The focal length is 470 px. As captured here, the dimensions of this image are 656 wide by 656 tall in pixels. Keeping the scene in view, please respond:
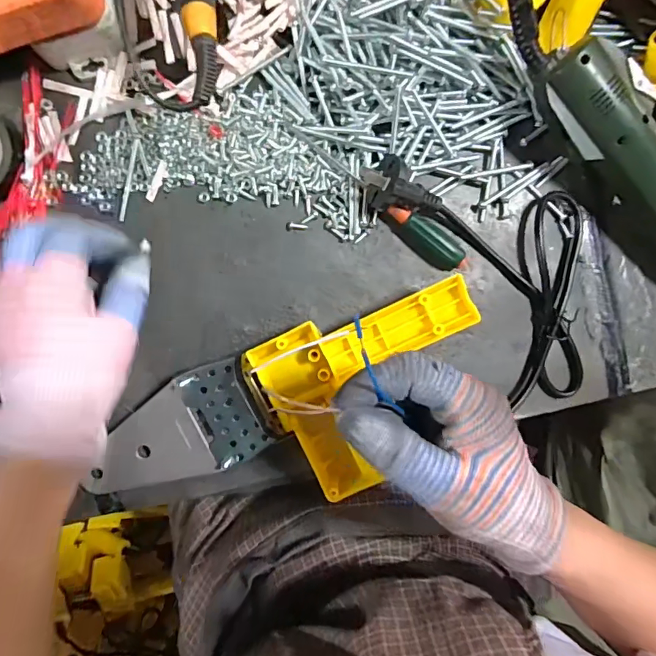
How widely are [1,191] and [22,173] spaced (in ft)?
0.059

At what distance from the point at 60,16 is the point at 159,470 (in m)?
0.275

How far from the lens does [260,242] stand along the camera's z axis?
1.063 ft

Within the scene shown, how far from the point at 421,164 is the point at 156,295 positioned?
0.672 ft

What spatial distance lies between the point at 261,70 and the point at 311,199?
90 millimetres

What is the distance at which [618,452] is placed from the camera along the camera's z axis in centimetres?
89.2

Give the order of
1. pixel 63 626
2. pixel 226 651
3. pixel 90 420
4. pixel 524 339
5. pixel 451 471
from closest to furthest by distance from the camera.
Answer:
pixel 451 471, pixel 90 420, pixel 524 339, pixel 226 651, pixel 63 626

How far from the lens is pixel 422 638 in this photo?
0.251 m

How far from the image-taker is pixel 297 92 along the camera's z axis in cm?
31.1

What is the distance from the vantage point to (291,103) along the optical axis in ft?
1.019

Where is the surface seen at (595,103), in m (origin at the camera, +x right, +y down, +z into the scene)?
(0.162, -0.136, 0.284)

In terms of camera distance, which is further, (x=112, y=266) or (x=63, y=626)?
(x=63, y=626)

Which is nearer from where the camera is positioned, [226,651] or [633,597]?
[633,597]

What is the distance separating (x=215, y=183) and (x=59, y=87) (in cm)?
11.5

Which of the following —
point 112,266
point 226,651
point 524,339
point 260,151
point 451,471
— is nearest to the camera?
point 451,471

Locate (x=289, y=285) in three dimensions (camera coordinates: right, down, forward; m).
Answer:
(-0.027, -0.030, 0.328)

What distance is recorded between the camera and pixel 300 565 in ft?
1.200

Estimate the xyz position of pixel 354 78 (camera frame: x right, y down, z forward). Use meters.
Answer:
(0.016, -0.154, 0.291)

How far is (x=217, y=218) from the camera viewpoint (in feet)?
1.059

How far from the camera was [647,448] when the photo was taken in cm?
86.7

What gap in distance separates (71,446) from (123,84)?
231 mm

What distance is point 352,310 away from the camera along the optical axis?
33.2cm
